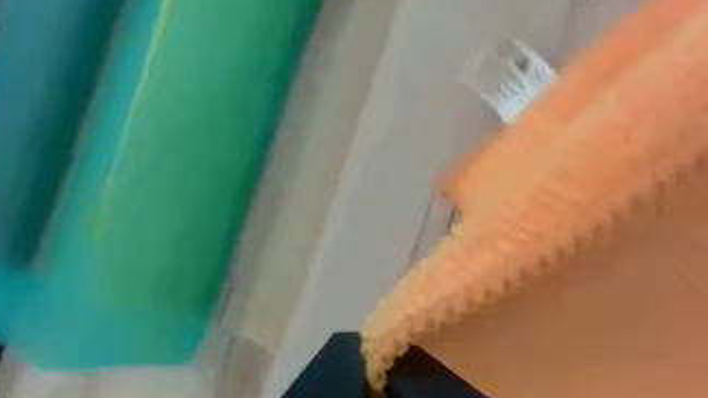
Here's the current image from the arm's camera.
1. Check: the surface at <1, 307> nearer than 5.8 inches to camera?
No
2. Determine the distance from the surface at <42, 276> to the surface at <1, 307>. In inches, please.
3.3 inches
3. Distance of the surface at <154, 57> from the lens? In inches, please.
10.2 inches
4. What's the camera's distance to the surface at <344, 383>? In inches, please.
3.3 inches
